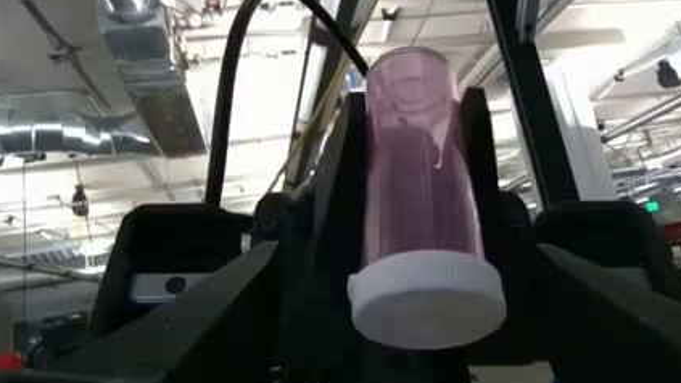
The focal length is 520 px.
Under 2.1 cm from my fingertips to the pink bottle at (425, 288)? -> No
